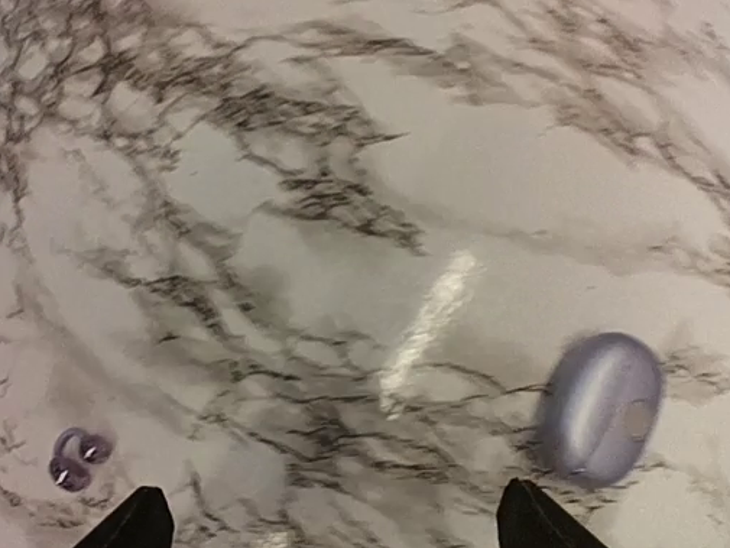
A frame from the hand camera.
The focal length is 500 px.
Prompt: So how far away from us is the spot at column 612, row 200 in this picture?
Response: 0.219m

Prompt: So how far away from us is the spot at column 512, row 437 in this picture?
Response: 0.194m

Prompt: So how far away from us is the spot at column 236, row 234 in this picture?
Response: 0.213m

